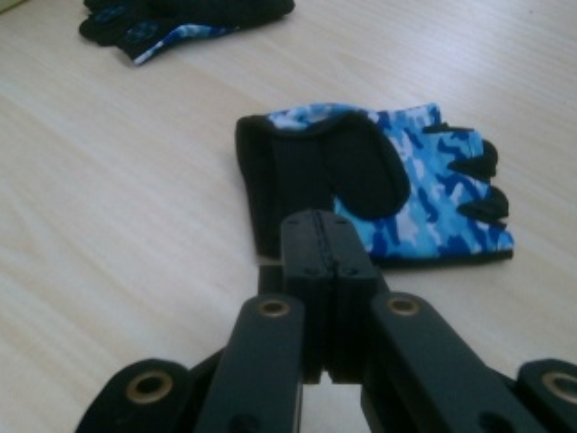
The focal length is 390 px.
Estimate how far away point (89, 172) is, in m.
0.182
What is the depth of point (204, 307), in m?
0.152
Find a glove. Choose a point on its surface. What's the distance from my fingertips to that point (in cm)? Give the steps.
Where the fingertips would meet: at (307, 246), depth ≈ 11.2 cm
Glove: at (393, 168), depth ≈ 17.4 cm
Ahead = object depth - fingertip depth = 17.4 - 11.2 = 6.2 cm
Right of the fingertips ≈ 4.3 cm
Down from the fingertips ≈ -3.0 cm
Straight-line distance = √(ahead² + right² + down²) = √(6.2² + 4.3² + (-3.0)²) = 8.1 cm
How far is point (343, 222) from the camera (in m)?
0.104
